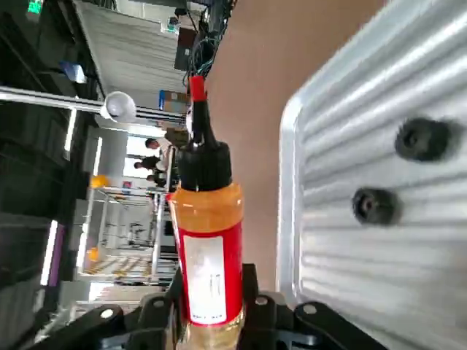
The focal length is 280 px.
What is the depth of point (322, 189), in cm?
22.1
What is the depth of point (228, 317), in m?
0.124
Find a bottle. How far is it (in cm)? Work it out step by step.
Position in the image: (206, 202)
Opposite edges: (171, 213), (242, 212)
Span in the image = √((242 − 171)² + (213 − 212)²) = 71 px
Real span ≈ 2.9 cm
Depth = focal length × real span / span in the image = 280 × 2.9 / 71 = 11.4 cm
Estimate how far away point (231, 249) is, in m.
0.115
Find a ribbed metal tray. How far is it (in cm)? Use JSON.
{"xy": [395, 278], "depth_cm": 14.6}
